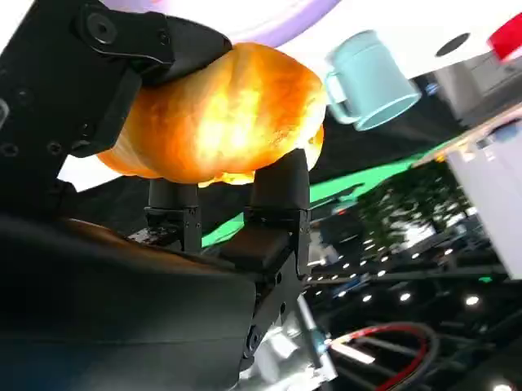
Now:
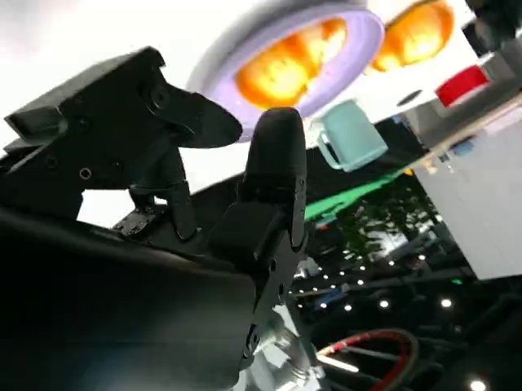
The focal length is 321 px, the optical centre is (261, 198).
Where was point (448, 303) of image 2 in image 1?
[474, 301]
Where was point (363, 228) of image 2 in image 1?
[387, 218]
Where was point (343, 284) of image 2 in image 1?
[364, 274]
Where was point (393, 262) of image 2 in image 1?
[417, 255]
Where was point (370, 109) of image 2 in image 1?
[400, 54]
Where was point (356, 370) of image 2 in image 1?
[372, 361]
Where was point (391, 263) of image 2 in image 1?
[415, 256]
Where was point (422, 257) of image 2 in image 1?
[448, 252]
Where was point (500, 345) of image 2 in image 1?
out of view
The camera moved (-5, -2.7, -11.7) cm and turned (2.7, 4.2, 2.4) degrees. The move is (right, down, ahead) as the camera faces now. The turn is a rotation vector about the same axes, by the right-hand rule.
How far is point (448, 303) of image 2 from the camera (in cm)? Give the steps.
In image 1: (474, 301)
Lens distortion: small
With the camera's turn undone = (474, 301) rotated by (-2.7, -4.2, -2.4) degrees = (449, 305)
Shift in y = 305 - 303 = 2 px, too small to triangulate
Depth by eye: about 359.8 cm
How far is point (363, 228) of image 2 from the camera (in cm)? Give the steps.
In image 1: (387, 218)
Lens distortion: small
With the camera's turn undone = (387, 218) rotated by (-2.7, -4.2, -2.4) degrees = (362, 228)
Shift in x = 362 - 363 = -1 px, too small to triangulate
Depth by eye: about 407.8 cm
